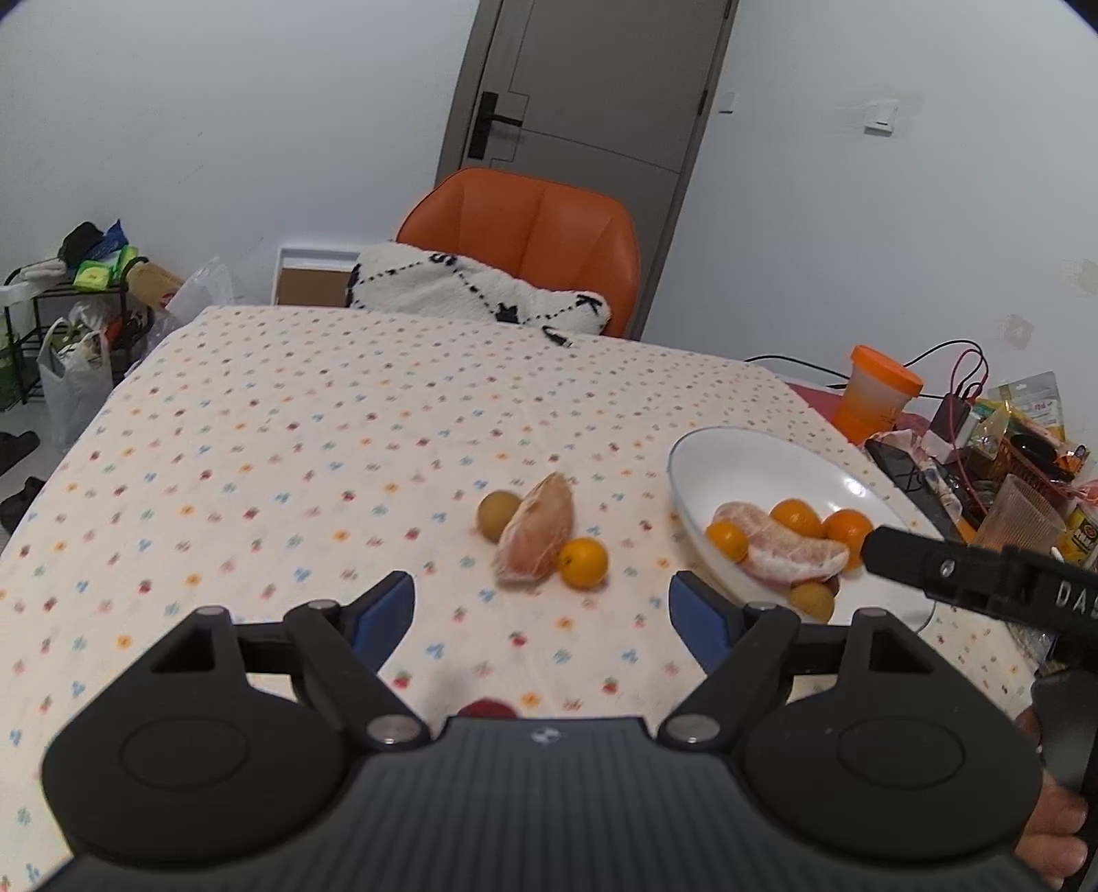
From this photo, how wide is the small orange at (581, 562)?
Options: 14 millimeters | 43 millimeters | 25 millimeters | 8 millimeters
25 millimeters
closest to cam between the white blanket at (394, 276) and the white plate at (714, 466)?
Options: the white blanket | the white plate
the white plate
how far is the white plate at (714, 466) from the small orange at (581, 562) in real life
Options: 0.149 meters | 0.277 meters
0.149 meters
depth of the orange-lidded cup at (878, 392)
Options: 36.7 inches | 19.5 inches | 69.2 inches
19.5 inches
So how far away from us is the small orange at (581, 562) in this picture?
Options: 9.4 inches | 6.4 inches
9.4 inches
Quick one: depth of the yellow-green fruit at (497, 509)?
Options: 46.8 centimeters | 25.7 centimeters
25.7 centimeters
